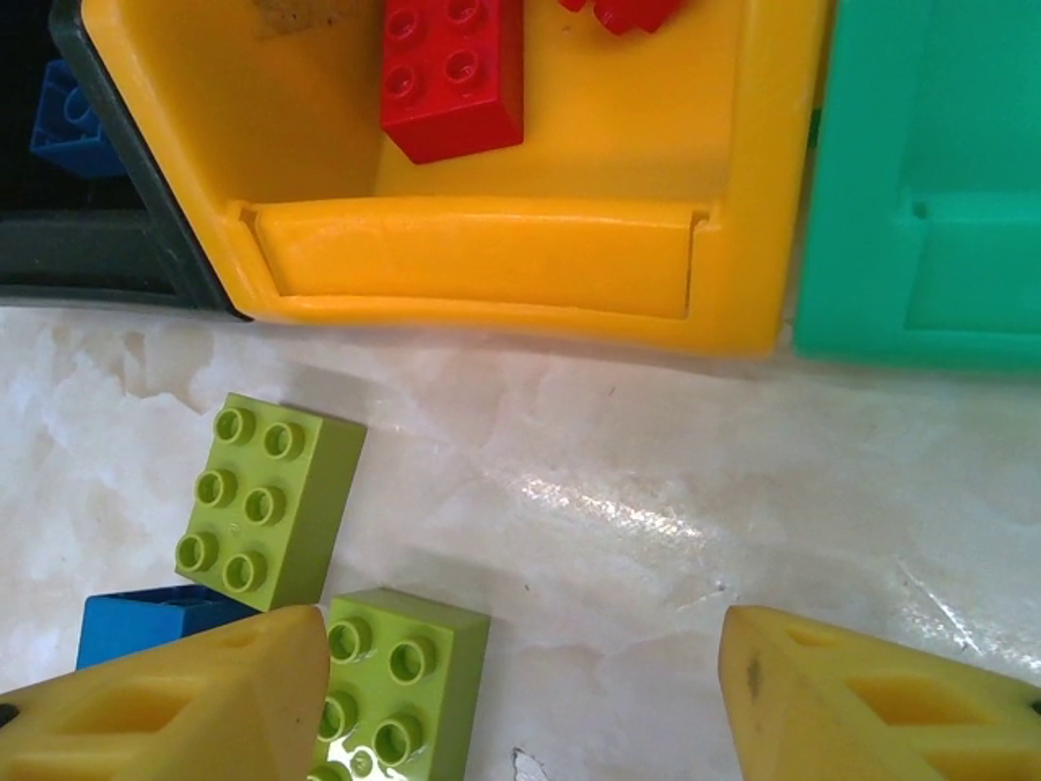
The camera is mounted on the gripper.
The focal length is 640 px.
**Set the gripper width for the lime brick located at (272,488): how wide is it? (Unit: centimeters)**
~3.7 cm

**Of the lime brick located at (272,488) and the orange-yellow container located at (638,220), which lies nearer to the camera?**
the orange-yellow container

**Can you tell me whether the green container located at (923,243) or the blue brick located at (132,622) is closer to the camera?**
the green container

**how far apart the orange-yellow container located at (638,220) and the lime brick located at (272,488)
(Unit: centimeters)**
~10.5 cm

